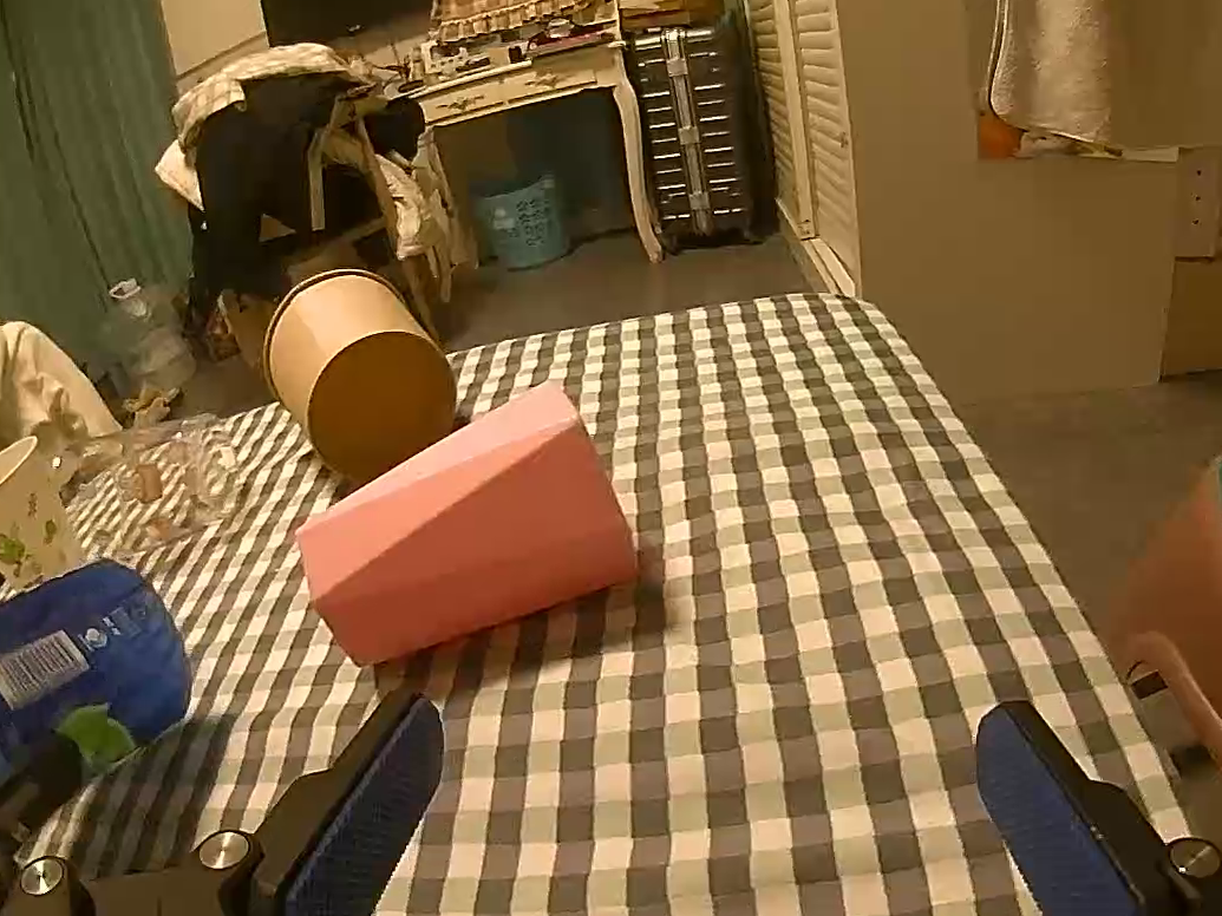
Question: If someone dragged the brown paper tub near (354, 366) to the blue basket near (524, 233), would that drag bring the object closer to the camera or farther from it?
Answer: farther

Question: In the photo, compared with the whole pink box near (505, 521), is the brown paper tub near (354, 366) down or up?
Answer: up

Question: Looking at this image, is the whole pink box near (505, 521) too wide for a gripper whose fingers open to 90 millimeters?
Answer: nope

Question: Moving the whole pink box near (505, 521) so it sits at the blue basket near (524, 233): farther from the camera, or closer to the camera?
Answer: farther

